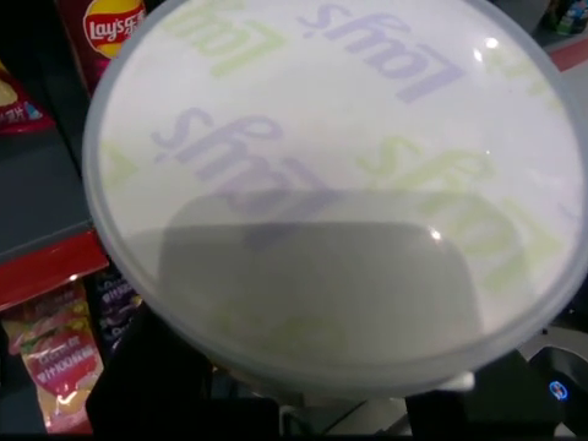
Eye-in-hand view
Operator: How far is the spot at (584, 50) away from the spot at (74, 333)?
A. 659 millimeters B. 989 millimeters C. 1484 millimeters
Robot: B
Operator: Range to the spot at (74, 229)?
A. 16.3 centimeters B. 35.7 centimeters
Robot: B
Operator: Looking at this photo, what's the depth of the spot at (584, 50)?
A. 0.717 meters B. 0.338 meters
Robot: A
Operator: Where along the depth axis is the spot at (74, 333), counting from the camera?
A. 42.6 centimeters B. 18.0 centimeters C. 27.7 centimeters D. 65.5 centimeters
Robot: D
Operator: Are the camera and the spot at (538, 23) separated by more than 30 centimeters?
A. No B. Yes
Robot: B
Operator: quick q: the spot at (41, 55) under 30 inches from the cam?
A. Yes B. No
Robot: A
